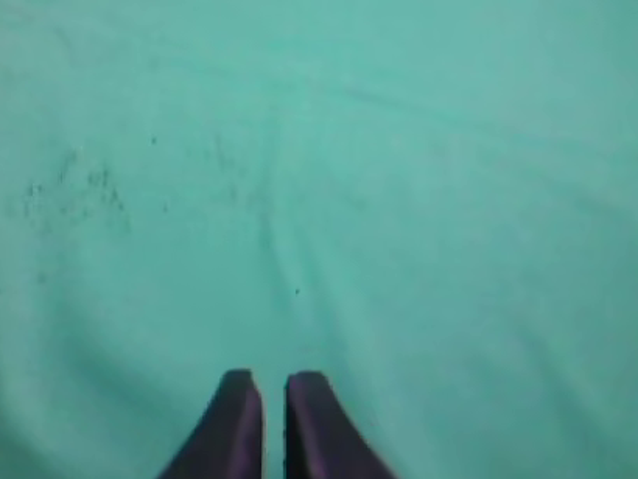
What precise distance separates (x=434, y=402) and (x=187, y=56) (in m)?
0.23

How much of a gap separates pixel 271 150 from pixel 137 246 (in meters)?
0.09

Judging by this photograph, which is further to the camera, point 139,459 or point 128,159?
point 128,159

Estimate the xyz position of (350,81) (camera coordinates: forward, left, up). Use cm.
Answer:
(43.2, -1.8, 9.0)

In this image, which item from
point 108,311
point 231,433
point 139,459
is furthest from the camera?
point 108,311

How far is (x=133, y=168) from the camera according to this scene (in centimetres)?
38.8

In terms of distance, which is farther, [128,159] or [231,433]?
[128,159]

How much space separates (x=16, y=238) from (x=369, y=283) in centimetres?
17.1

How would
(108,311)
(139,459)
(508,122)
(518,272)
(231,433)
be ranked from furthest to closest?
(508,122), (518,272), (108,311), (139,459), (231,433)

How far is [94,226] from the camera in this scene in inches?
14.53

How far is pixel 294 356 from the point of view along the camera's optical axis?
0.35 metres

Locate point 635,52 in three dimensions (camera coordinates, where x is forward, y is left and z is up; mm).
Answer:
(467, -189, 113)

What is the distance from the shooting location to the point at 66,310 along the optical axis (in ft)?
1.14

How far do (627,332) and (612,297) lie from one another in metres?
0.02

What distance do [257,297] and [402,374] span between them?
75 millimetres

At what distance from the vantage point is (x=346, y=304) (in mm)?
365

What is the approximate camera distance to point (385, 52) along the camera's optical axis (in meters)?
0.45

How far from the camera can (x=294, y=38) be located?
0.44 meters

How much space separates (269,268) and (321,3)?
18.4 cm

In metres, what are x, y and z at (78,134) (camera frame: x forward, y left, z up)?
(0.394, 0.127, 0.055)

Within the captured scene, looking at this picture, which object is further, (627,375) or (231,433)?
(627,375)

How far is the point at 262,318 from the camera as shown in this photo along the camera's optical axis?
1.169 feet

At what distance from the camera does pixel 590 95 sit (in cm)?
44.6
